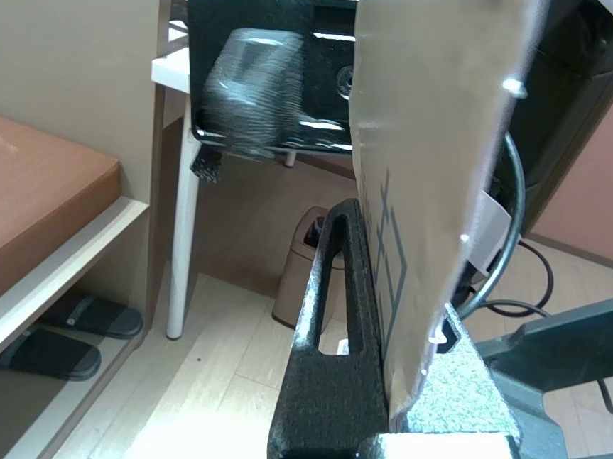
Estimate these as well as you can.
Determine whether the surface at (92, 87) is positioned farther from the camera than the surface at (57, 327). -> no
Determine the distance from the surface at (190, 413) to the surface at (69, 121). I need it in mm. Reply in plain English. -> I get 676 mm.
Order the surface at (190, 413) and the surface at (69, 121) by distance to the camera: which is closest? Reply in plain English. -> The surface at (69, 121) is closest.
how far is it the surface at (84, 374) to the surface at (100, 184)
I need it in mm. Reply in plain English. -> Around 424 mm.
What's the camera's distance to the surface at (47, 424)? I need it in mm. Reply in plain English. -> Roughly 908 mm from the viewpoint.
quick q: the surface at (100, 184) farther from cam than the surface at (84, 374)? -> no
